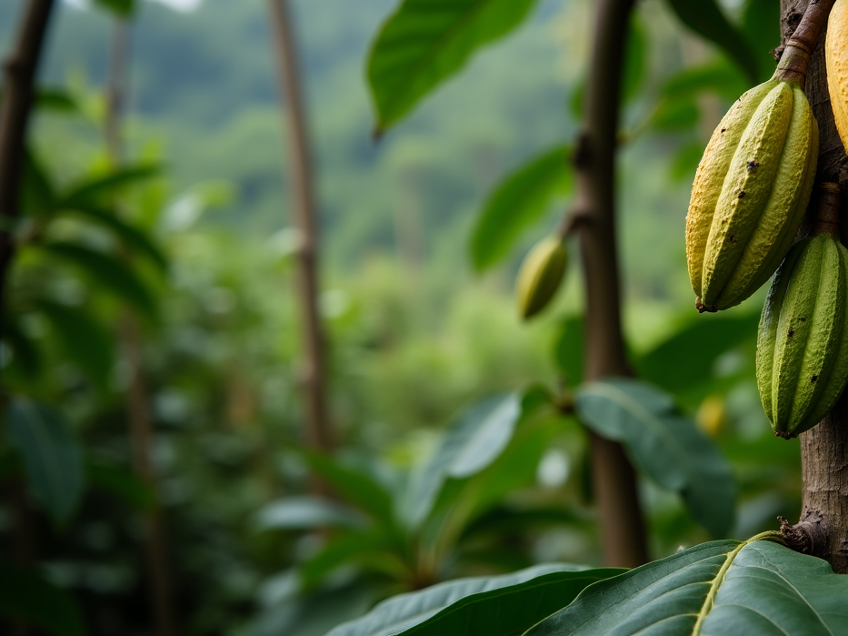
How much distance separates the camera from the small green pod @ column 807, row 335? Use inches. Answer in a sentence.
Seen from the camera, the small green pod @ column 807, row 335 lies at a depth of 25.8 inches.
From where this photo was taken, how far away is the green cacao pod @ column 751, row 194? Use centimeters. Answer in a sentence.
From where the picture was taken, the green cacao pod @ column 751, row 194 is about 65.3 centimeters away.
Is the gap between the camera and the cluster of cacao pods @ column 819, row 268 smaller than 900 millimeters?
Yes.
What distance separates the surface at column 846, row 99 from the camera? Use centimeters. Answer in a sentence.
The surface at column 846, row 99 sits 64.4 centimeters from the camera.
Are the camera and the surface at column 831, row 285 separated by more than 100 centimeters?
No.
